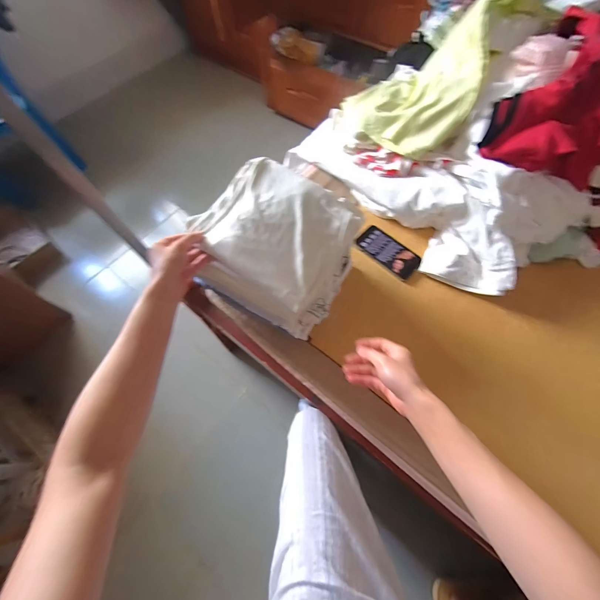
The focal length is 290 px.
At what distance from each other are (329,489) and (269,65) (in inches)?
66.44

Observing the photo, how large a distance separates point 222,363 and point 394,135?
2.678 feet

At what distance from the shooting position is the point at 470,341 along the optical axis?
1.884 feet

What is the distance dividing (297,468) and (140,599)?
2.370 feet

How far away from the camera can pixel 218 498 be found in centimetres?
91.2

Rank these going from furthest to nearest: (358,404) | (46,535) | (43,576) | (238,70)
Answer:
(238,70)
(358,404)
(46,535)
(43,576)

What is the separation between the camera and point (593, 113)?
1.638 feet

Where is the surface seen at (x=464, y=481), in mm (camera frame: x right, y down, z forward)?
(161, 178, 287)

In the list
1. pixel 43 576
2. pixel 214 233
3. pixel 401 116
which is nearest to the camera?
pixel 43 576

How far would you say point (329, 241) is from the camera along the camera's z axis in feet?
1.546

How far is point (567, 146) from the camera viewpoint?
49.8cm

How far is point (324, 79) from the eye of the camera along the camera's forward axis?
1.291 m

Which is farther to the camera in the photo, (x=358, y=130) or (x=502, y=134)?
(x=358, y=130)

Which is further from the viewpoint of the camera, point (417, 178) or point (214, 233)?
point (417, 178)

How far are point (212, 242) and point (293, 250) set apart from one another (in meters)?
0.125

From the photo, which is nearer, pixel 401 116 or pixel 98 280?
pixel 401 116

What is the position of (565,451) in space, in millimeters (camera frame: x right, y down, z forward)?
(447, 255, 493)

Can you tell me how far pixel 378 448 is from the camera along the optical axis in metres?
0.509

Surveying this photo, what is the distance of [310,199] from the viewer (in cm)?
47.2

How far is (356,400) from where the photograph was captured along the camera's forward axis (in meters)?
0.538

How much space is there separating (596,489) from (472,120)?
679 millimetres

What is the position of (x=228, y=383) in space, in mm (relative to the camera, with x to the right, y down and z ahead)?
(-243, 285, 1000)

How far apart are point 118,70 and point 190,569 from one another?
2341 millimetres
